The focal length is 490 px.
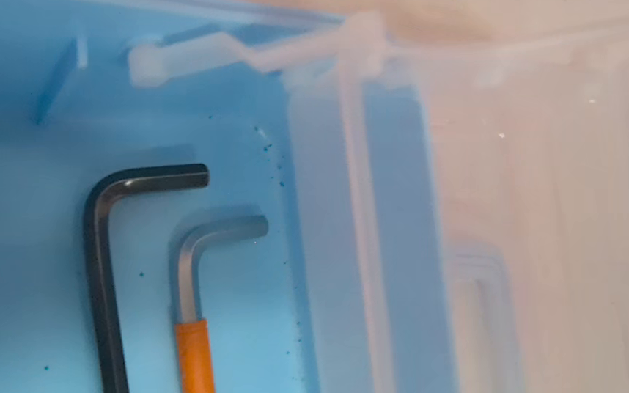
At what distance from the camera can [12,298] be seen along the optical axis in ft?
0.449

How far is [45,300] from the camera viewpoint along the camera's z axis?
0.143 metres

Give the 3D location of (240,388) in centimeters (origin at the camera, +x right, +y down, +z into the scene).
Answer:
(-2.9, 6.9, 18.3)

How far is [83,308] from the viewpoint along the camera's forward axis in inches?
5.89

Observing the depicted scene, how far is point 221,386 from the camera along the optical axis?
0.584ft

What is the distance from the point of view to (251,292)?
0.191 meters

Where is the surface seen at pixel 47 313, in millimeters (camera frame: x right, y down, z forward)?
(-85, 34, 142)

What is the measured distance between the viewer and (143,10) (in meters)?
0.103

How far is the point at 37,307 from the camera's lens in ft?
0.463

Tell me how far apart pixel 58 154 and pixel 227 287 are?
0.249ft

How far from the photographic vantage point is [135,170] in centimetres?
16.6

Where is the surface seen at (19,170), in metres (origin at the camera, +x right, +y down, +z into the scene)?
(-0.093, -0.008, 0.142)

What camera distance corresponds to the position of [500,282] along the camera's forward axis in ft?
0.979
